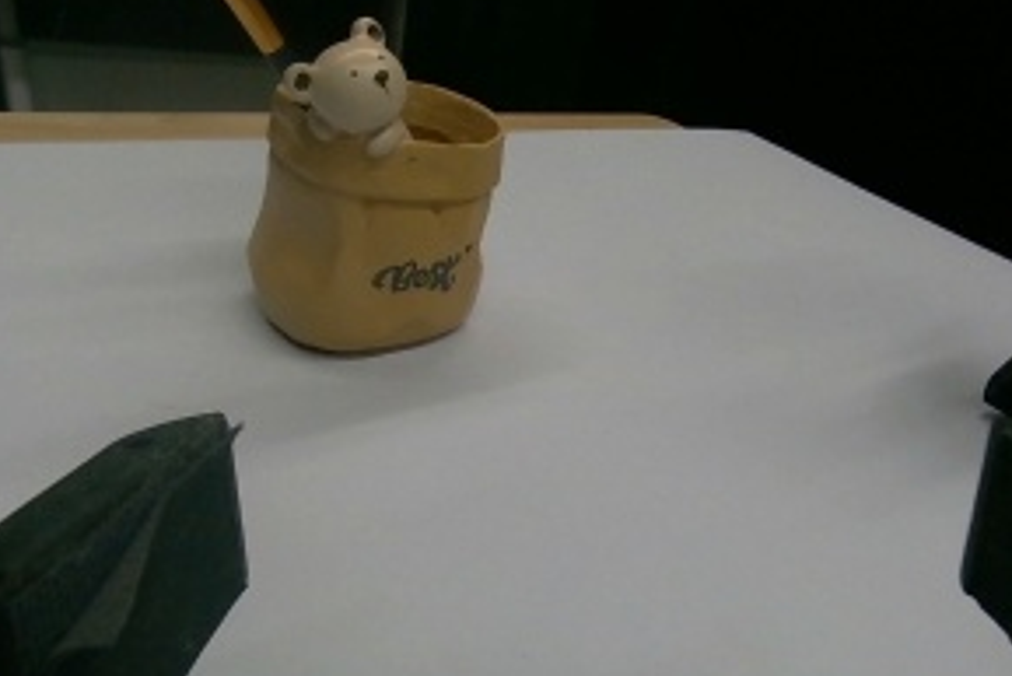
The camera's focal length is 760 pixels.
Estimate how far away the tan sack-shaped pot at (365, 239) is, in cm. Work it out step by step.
True span: about 7.3 cm
Opposite edges: (264, 198), (481, 235)
Span in the image = sqrt((481 - 264)^2 + (235 - 198)^2) = 220 px
Distance = focal length * true span / span in the image = 760 * 7.3 / 220 = 25.2 cm
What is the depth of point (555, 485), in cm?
23.8
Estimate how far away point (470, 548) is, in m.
0.208
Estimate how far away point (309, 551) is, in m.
0.195
